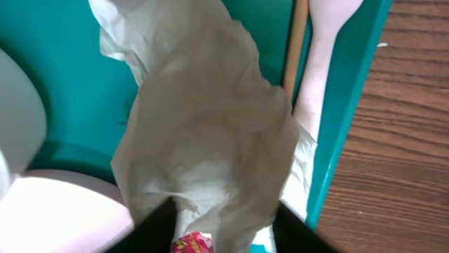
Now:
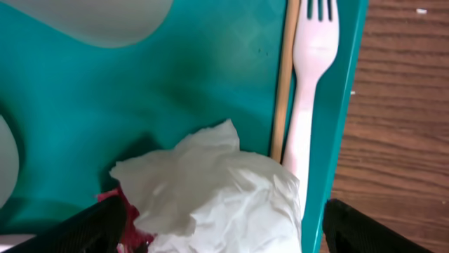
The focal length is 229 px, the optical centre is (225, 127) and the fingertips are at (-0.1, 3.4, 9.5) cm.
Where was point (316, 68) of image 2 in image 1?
[336, 14]
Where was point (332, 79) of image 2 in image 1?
[357, 25]
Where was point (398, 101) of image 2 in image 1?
[443, 55]
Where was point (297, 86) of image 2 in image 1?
[314, 34]
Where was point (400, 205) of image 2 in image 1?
[423, 171]
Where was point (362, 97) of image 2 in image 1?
[395, 49]
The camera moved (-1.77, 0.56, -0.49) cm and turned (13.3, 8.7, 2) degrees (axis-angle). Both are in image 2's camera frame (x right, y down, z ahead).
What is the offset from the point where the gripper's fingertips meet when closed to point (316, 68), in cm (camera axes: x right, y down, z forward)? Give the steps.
Same point in image 1: (336, 14)
Lens distortion: small
With the camera's turn undone = (336, 14) rotated by (-13.3, -8.7, -2) degrees = (286, 76)
Shift in x = 286 - 316 = -30 px
Pixels from centre = 286 - 225 = 61 px
Depth = (focal length × move right - pixels from centre × move ahead) / shift = (229 × (-1.77) - 61 × (-0.49)) / (-30) = (-405.33 - (-29.89)) / (-30) = -375.44 / (-30) = 12.5 cm
Right of the camera = (x - centre x) × depth / focal length = (316 - 225) × 12.5 / 229 = 5.0 cm
Down from the camera = (y - centre y) × depth / focal length = (68 - 127) × 12.5 / 229 = -3.2 cm
From the fingertips = (right, down, depth) - fingertips = (5.0, -3.2, 12.5) - (-0.1, 3.4, 9.5) = (5.1, -6.6, 3.0) cm
Between the fingers? no
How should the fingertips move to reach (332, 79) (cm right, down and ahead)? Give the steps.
Same point in image 1: (357, 25)
Lens distortion: small
With the camera's turn undone = (357, 25) rotated by (-13.3, -8.7, -2) degrees = (305, 85)
Shift in x = 305 - 332 = -27 px
Pixels from centre = 305 - 225 = 80 px
Depth = (focal length × move right - pixels from centre × move ahead) / shift = (229 × (-1.77) - 80 × (-0.49)) / (-27) = (-405.33 - (-39.2)) / (-27) = -366.13 / (-27) = 13.6 cm
Right of the camera = (x - centre x) × depth / focal length = (332 - 225) × 13.6 / 229 = 6.4 cm
Down from the camera = (y - centre y) × depth / focal length = (79 - 127) × 13.6 / 229 = -2.9 cm
From the fingertips = (right, down, depth) - fingertips = (6.4, -2.9, 13.6) - (-0.1, 3.4, 9.5) = (6.5, -6.3, 4.1) cm
Between the fingers? no
